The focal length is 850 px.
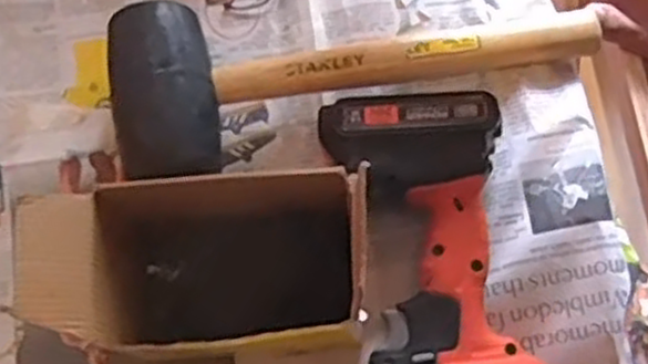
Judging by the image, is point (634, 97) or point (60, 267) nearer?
point (60, 267)

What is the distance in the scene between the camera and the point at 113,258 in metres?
0.50

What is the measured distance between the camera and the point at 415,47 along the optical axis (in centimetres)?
57.7

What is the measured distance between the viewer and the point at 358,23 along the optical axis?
620 mm

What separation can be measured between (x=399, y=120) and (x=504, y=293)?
0.436ft

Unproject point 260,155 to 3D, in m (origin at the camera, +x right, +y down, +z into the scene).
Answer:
(-0.043, -0.018, 0.597)

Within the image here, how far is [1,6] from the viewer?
25.28 inches

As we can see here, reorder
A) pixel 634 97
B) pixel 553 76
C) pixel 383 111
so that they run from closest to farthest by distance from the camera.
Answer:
pixel 383 111 < pixel 553 76 < pixel 634 97

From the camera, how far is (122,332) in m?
0.49

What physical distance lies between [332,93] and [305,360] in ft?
0.60

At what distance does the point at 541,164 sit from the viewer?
569 mm

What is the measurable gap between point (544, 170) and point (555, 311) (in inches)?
3.78

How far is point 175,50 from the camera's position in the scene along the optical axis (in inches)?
22.12

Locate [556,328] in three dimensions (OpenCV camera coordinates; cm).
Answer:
(14.9, 9.4, 53.3)

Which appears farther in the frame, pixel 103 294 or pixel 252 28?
pixel 252 28

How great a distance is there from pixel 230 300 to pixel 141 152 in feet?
0.36

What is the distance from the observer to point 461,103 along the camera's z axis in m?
0.52

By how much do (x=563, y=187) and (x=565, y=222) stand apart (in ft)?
0.08

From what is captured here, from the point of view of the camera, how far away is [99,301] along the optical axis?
47.9cm

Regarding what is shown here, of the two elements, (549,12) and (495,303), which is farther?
(549,12)

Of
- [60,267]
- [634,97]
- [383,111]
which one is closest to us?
[60,267]

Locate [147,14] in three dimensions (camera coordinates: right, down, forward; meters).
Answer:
(-0.114, -0.109, 0.572)

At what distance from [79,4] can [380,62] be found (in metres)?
0.23
